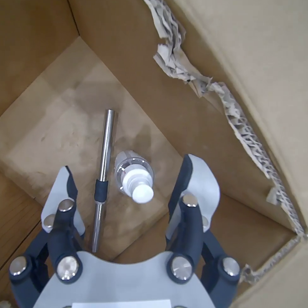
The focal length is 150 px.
Operator: Quick one: depth of point (297, 203), in centimetres? Round it.
Robot: 12 cm
Operator: How much distance lies between point (297, 203) and the metal rod at pixel (105, 155), point to point, in centimetres? Round it.
Robot: 21 cm
Operator: I'm trying to figure out how much farther back the metal rod at pixel (105, 155) is than point (175, 95). Any idea, in centimetres? Round it.
Robot: 9 cm
Operator: What depth would a depth sensor at the camera report for point (48, 65), in centimetres? Round it.
Robot: 18 cm
Operator: At what distance from the camera does point (238, 287) appear, in centimetres? Round it.
Robot: 14 cm
Operator: Camera distance of point (28, 118), in centimetres? Round it.
Robot: 19 cm
Operator: Compute the depth of point (243, 116) in camera coordinates. [centimetres] Round it.
Robot: 10 cm
Operator: Based on this photo, what's the distance between point (243, 116) and point (175, 95), in centimetres? Round it.
Robot: 5 cm
